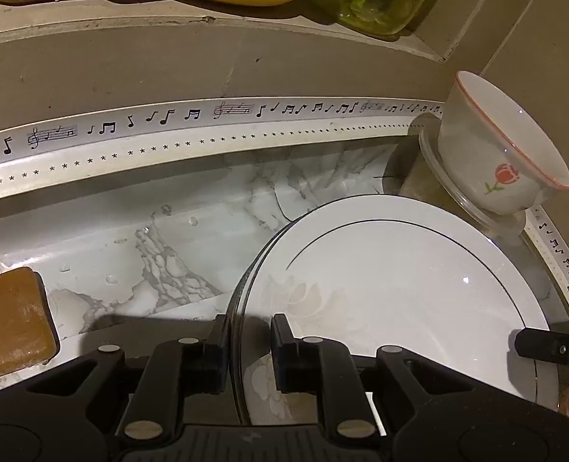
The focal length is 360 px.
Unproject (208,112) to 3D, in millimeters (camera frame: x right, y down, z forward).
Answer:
(-38, -61, 179)

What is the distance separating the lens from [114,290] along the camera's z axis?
0.570ft

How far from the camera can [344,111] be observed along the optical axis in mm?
238

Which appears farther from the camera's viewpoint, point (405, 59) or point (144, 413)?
point (405, 59)

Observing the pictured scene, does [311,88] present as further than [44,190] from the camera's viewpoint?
Yes

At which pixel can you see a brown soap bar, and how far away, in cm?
[2, 320], 12.8 cm

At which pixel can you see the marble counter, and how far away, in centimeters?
(157, 253), 19.6 centimeters

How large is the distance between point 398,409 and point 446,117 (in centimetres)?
20.7

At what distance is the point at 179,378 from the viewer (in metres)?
0.08

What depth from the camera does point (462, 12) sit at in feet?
0.71

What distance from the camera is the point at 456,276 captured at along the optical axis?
219mm

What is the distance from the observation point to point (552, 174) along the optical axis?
21.6 centimetres

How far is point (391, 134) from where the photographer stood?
26.6 centimetres

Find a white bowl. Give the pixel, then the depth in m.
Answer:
[496,156], 0.187 m

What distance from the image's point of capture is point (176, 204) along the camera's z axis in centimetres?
20.7

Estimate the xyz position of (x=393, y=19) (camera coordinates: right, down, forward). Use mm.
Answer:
(69, -128, 188)

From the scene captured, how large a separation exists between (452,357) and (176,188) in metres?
0.19

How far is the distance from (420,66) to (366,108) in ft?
0.18

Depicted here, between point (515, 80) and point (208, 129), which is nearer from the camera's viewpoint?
point (208, 129)

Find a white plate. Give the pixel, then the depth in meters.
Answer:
(394, 296), 0.211 meters

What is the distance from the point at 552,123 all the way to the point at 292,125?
0.23 metres
